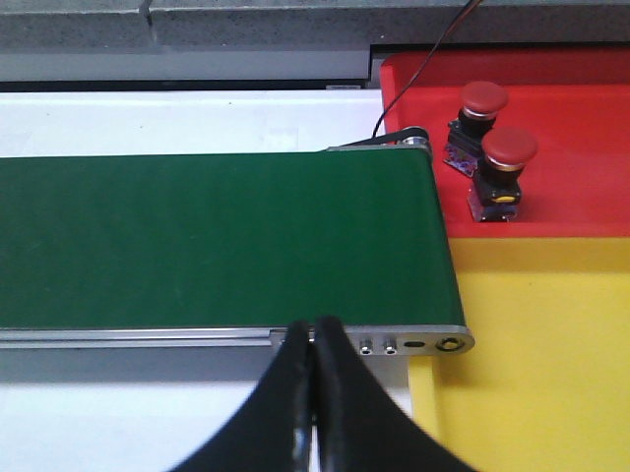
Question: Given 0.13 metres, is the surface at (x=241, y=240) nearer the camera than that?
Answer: No

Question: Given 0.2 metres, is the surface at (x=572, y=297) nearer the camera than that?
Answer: No

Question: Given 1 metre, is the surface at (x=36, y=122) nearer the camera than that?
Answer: Yes

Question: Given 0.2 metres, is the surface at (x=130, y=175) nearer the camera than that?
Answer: No

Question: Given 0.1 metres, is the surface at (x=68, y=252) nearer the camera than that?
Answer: No

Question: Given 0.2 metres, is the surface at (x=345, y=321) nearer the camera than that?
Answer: No

